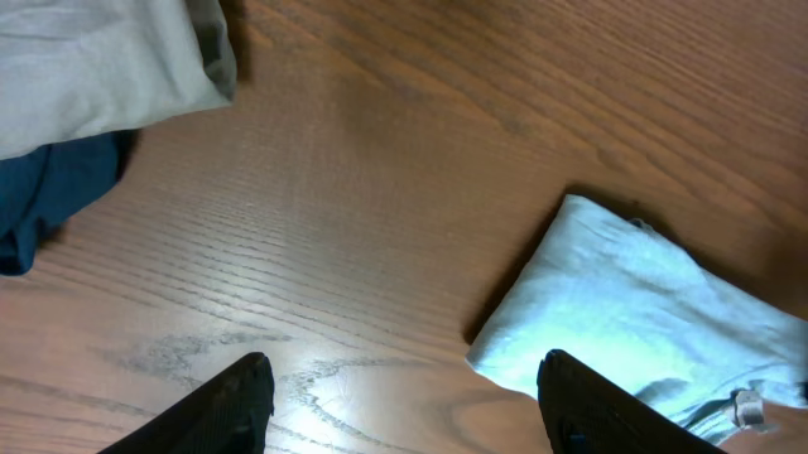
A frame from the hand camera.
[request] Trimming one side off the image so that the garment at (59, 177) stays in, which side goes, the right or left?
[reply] Right.
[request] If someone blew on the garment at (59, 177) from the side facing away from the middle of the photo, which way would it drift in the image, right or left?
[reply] Right.
